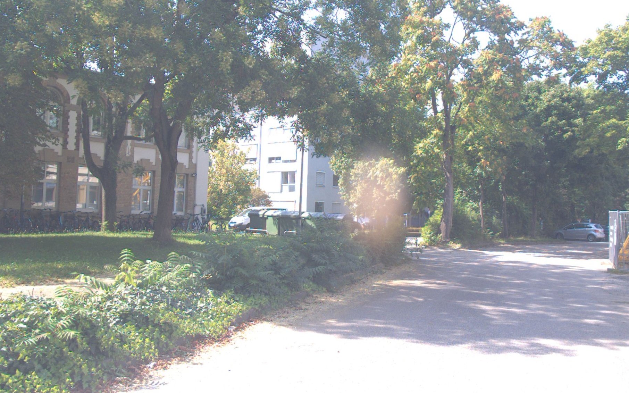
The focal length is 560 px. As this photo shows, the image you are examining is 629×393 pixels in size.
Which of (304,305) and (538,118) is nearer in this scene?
(304,305)

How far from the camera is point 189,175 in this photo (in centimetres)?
3228

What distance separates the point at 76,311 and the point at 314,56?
338 inches

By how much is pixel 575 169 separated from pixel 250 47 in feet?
111

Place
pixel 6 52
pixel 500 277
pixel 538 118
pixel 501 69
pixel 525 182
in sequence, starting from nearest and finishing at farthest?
pixel 6 52
pixel 500 277
pixel 501 69
pixel 538 118
pixel 525 182

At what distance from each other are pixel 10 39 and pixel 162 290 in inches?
179

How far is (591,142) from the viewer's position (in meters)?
25.8

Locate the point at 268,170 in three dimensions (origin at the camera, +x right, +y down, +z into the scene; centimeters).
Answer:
(-513, -277, 6269)

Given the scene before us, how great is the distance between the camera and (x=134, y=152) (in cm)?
2989

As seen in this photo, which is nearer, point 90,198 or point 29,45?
point 29,45

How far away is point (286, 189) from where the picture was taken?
6118 cm

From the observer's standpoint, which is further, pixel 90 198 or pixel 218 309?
pixel 90 198

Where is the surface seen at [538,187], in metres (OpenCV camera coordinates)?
(14.83, -0.56, 37.15)

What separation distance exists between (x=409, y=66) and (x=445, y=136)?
4.07m

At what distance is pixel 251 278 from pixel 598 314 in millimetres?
6030

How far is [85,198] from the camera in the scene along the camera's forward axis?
1132 inches

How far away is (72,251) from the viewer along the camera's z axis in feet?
46.4

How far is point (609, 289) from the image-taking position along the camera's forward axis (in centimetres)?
1366

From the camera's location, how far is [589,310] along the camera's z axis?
10.1m

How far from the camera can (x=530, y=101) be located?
37693 mm

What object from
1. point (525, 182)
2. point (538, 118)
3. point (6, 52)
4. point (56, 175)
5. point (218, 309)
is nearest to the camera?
point (218, 309)

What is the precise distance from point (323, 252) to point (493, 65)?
1853cm

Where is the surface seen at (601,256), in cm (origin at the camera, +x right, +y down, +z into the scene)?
(1269, 253, 2482)
